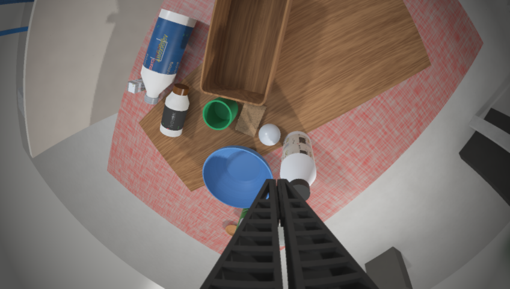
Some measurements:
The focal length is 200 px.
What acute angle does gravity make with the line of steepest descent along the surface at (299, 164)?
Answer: approx. 25°
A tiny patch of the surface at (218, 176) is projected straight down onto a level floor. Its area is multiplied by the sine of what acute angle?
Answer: approx. 38°
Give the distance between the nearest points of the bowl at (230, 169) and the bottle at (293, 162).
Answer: approx. 2.7 centimeters
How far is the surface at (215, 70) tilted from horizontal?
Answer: approx. 90°
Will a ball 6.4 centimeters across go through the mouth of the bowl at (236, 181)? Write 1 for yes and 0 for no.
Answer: 1
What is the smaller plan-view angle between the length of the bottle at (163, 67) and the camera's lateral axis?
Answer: approx. 63°
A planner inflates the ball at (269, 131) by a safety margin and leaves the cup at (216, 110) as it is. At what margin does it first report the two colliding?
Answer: approx. 5.0 centimeters
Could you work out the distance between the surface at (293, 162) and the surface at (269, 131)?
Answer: approx. 9.0 centimeters
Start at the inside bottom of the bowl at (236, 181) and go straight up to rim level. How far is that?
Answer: approx. 5.2 centimeters
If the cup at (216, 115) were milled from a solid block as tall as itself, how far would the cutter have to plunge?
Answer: approx. 4.6 centimeters
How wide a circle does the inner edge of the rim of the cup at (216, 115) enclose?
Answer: approx. 4.7 centimeters
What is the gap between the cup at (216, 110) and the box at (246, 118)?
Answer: approx. 0.6 centimeters
